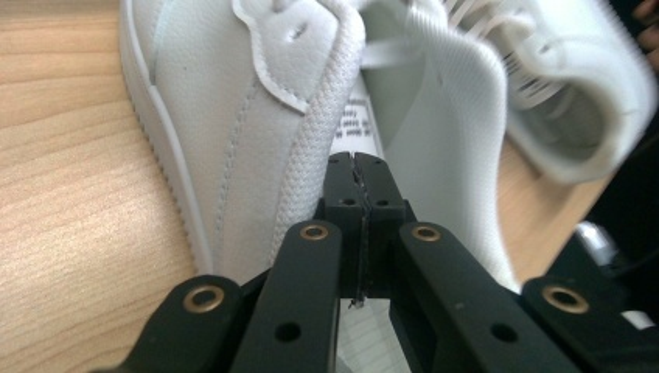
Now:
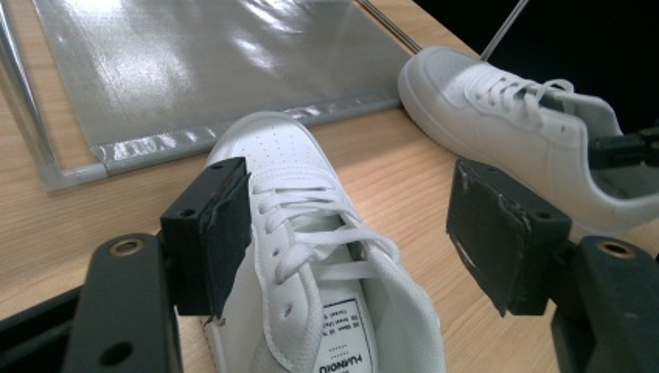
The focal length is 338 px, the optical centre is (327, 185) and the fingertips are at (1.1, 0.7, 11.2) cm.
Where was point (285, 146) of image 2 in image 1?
out of view
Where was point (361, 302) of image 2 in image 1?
[371, 110]
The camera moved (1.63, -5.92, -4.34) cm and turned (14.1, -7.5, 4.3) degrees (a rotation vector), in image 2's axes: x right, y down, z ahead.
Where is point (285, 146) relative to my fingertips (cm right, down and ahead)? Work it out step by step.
Same point in image 1: out of view, so can't triangulate
Depth by eye: about 22.5 cm
Right of the camera = (x - centre x) * depth / focal length = (285 - 327) * 22.5 / 338 = -2.8 cm
Down from the camera = (y - centre y) * depth / focal length = (146 - 185) * 22.5 / 338 = -2.6 cm
Offset = (right, down, depth) - fingertips = (-2.8, -2.6, 22.5) - (1.1, 0.7, 11.2) = (-3.9, -3.3, 11.3) cm
Is that point where the fingertips would close? no
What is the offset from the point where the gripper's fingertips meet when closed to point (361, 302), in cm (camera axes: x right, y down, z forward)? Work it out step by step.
Same point in image 1: (371, 110)
Lens distortion: small
Corrected for the turn = (371, 110) rotated by (-14.1, 7.5, -4.3) degrees = (413, 189)
Shift in y = 189 - 302 = -113 px
Pixels from centre = 189 - 185 = 4 px
Depth = (focal length * move down - pixels from centre * move ahead) / shift = (338 * (-5.92) - 4 * (-4.34)) / (-113) = (-2000.96 - (-17.36)) / (-113) = -1983.6 / (-113) = 17.6 cm
Right of the camera = (x - centre x) * depth / focal length = (361 - 327) * 17.6 / 338 = 1.8 cm
Down from the camera = (y - centre y) * depth / focal length = (302 - 185) * 17.6 / 338 = 6.1 cm
Offset = (right, down, depth) - fingertips = (1.8, 6.1, 17.6) - (1.1, 0.7, 11.2) = (0.7, 5.4, 6.4) cm
Is that point where the fingertips would close? no
